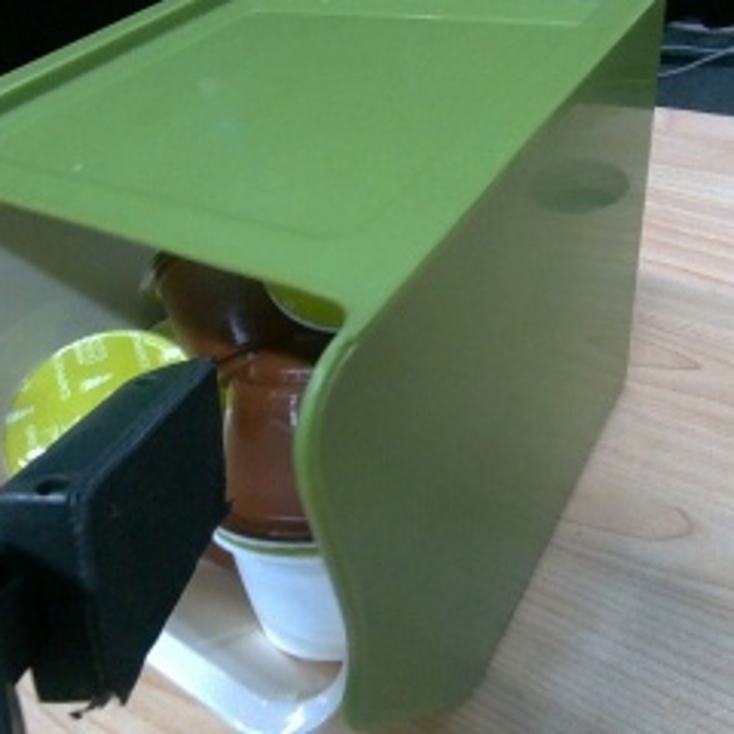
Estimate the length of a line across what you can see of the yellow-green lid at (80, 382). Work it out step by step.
Actual size ≈ 4.5 cm
Edge pixels: (5, 433), (152, 334)
Size in pixels = √((152 - 5)² + (433 - 334)²) = 177 px
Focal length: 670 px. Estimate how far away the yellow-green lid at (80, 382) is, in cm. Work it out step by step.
Distance = focal length × actual size / size in pixels = 670 × 4.5 / 177 = 17.0 cm
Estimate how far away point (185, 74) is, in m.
0.153
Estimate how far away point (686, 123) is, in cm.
34.8
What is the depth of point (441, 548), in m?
0.116
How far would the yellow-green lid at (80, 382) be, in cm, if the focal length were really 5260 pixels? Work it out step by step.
Distance = focal length × actual size / size in pixels = 5260 × 4.5 / 177 = 133.7 cm
